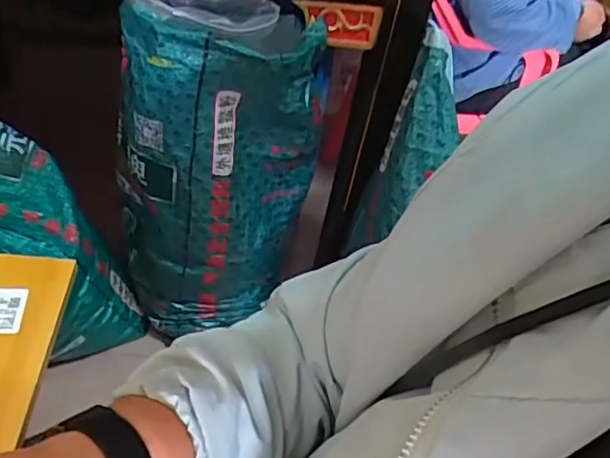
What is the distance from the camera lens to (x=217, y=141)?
0.78 m

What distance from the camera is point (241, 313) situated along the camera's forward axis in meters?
1.06

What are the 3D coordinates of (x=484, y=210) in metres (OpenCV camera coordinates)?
(0.063, -0.006, 0.221)

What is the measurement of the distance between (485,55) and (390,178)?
0.48 m

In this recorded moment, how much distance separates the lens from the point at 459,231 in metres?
0.22

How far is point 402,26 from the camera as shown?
765 mm

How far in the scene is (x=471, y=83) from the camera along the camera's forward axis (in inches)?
46.39

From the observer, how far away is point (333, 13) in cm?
77.7

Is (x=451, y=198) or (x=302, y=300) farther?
(x=302, y=300)

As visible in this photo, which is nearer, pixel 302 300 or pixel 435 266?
pixel 435 266

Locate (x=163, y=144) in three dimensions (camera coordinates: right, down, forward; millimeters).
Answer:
(-192, -113, 771)

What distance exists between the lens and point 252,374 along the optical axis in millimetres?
308

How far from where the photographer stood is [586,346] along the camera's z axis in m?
0.18

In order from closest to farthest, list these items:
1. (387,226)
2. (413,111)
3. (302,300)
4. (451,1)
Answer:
1. (302,300)
2. (413,111)
3. (387,226)
4. (451,1)

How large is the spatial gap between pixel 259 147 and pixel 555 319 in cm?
67.0

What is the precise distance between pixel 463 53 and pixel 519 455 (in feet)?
3.47

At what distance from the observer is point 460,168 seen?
9.01 inches

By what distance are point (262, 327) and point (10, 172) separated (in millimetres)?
742

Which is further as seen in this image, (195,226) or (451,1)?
(451,1)

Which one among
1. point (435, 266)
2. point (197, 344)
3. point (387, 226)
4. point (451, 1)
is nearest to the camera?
point (435, 266)

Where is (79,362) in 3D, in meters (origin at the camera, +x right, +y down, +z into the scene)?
(-0.401, 0.237, 0.991)

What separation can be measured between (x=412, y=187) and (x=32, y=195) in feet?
1.93

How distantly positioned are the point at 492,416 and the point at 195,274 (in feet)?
2.66
